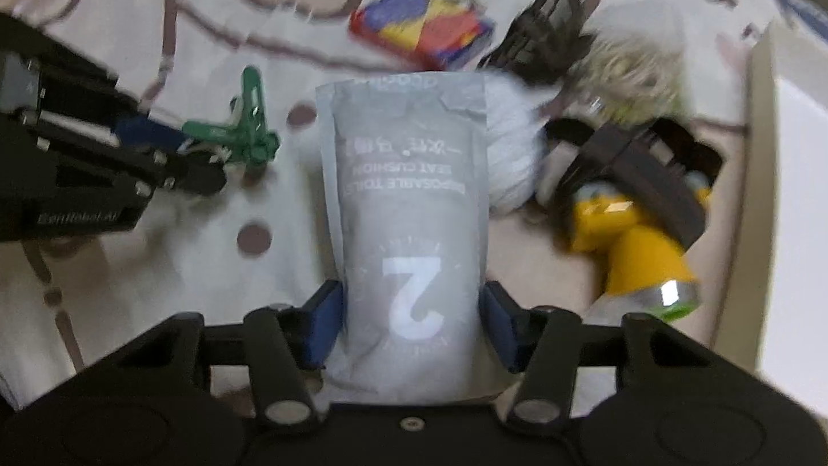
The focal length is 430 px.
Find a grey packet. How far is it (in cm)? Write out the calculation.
Position in the image: (413, 223)
Opposite edges: (332, 241), (486, 238)
Span in pixels = √((486 − 332)² + (241 − 238)²) = 154 px
Real span ≈ 5.2 cm
Distance from the camera = focal length × real span / span in pixels = 430 × 5.2 / 154 = 14.5 cm
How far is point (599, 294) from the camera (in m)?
0.20
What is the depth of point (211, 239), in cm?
21.2
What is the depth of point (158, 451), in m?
0.04
